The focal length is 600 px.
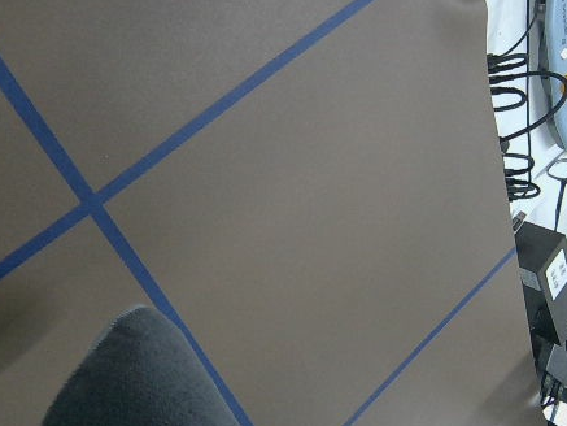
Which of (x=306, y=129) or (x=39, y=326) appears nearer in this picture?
(x=39, y=326)

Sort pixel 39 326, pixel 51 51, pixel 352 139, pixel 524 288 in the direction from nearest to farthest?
pixel 51 51
pixel 39 326
pixel 352 139
pixel 524 288

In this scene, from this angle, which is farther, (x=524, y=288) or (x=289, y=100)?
(x=524, y=288)

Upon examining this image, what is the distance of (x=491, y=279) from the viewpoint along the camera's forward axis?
756mm

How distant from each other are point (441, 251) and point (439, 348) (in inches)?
5.31

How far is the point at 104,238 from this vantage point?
0.406 m

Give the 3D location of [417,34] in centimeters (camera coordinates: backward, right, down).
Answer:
(-53.7, 11.9, -15.9)

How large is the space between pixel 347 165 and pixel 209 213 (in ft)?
0.466

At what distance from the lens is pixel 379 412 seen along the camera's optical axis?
68.8 centimetres

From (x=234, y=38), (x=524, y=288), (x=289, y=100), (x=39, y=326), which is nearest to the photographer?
(x=39, y=326)

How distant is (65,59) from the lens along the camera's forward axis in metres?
0.355

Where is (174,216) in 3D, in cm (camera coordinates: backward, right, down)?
(-43.7, -7.9, 0.2)

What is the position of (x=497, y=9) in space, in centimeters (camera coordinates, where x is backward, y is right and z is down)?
(-76.8, 27.2, -25.8)

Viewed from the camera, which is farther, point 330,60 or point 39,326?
point 330,60

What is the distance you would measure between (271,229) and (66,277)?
0.171 m

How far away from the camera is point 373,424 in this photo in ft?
2.258

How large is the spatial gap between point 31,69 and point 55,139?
0.043 metres

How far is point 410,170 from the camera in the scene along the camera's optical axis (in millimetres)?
591

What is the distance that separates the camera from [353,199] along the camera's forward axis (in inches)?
21.72

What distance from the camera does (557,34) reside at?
2.668 ft

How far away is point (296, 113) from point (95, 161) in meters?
0.167

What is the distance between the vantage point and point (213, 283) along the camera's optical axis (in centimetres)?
47.9

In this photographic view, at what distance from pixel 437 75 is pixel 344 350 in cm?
28.4
